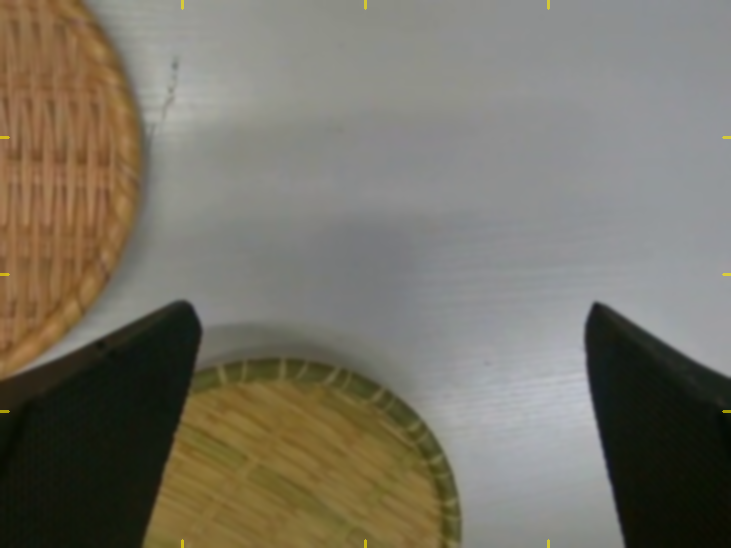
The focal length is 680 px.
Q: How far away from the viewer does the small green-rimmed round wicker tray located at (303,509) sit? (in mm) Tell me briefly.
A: Roughly 301mm from the viewpoint.
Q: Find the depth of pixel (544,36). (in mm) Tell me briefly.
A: About 302mm from the camera.
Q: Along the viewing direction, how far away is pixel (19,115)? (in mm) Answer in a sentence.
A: It's about 244mm away.
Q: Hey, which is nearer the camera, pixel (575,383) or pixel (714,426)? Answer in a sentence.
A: Pretty sure it's pixel (714,426).
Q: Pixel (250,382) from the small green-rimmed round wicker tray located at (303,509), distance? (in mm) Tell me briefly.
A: Just about 67mm.
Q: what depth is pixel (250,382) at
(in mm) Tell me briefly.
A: Looks like 275mm.
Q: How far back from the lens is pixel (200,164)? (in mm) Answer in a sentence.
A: I'd estimate 275mm.
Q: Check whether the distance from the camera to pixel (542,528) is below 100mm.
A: No
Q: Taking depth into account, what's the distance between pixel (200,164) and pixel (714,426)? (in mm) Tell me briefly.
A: Roughly 231mm in a straight line.
